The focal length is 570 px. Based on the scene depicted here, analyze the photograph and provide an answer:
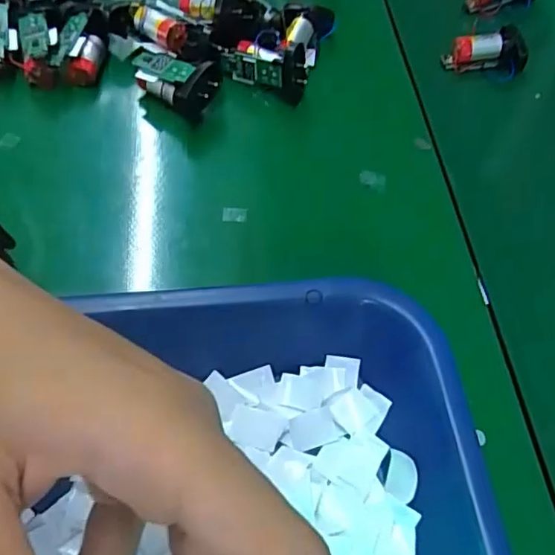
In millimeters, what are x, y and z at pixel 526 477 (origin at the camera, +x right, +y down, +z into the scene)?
(330, 265, 751)

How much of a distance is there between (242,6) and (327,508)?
0.909 feet

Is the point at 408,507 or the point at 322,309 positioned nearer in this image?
the point at 408,507

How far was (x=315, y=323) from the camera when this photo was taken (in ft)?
0.798

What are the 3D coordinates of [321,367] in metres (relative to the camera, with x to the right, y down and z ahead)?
(0.020, 0.040, 0.252)

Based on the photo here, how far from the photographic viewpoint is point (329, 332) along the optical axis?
24.5 centimetres

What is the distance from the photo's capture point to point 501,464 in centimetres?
76.3

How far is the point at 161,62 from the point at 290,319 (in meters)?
0.175

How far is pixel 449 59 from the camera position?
37.5 centimetres

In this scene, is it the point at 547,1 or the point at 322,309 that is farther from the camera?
the point at 547,1

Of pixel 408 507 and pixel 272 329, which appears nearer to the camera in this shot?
pixel 408 507

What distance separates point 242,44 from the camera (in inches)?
13.39

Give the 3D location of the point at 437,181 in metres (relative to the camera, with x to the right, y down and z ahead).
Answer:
(0.178, -0.106, 0.631)

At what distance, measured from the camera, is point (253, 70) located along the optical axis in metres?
0.334

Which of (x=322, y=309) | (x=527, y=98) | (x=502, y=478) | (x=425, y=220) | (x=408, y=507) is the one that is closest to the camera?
(x=408, y=507)

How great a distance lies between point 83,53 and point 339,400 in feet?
0.804

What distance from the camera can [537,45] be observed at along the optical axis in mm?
813

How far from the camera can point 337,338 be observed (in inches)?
9.68

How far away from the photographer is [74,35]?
1.060ft

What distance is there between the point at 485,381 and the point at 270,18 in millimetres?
593

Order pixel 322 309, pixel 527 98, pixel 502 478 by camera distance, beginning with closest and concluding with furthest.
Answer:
1. pixel 322 309
2. pixel 502 478
3. pixel 527 98

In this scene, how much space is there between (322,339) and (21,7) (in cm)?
26.4

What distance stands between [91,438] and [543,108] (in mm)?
948
